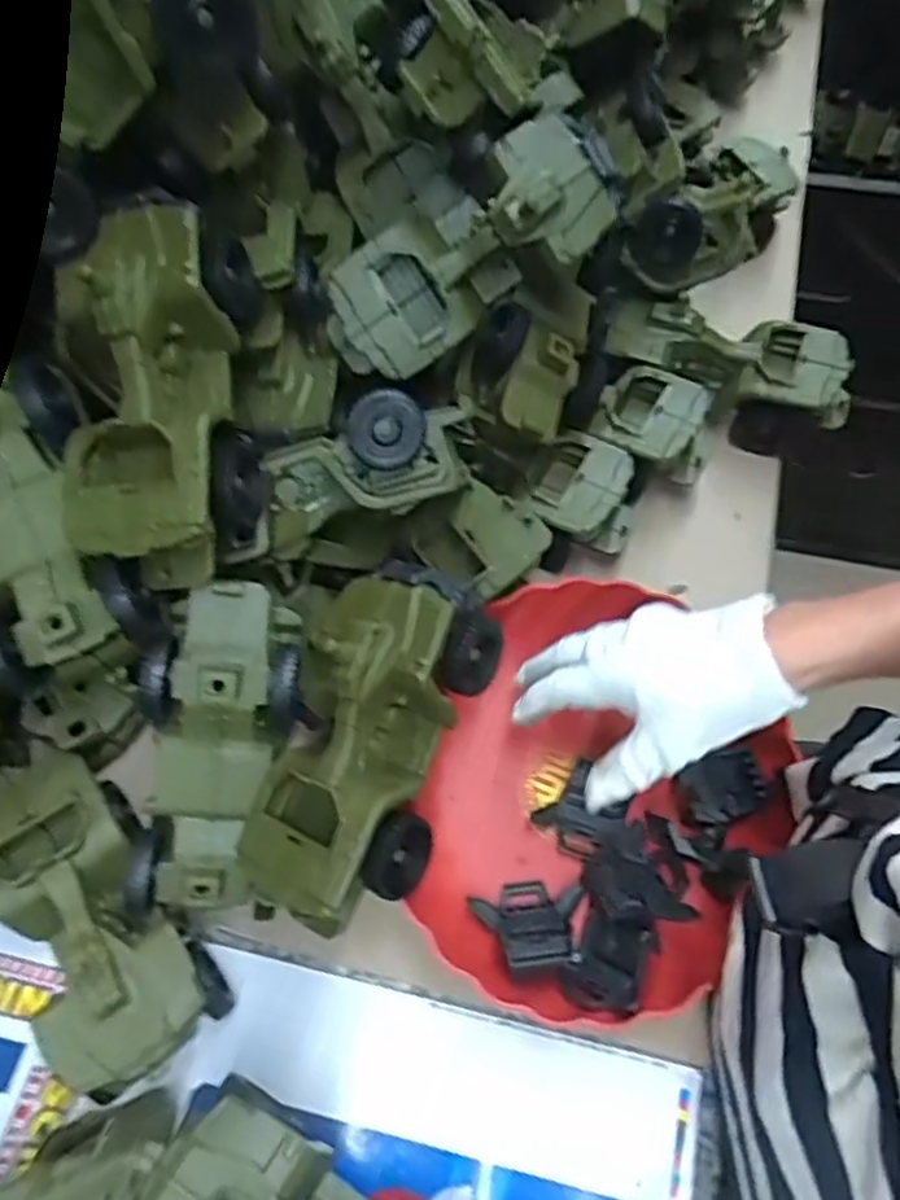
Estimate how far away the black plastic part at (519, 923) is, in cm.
46.8
